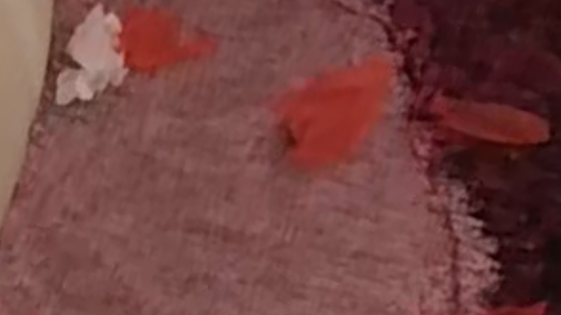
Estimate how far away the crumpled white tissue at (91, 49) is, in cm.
132.7
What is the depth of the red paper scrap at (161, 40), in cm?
135.7
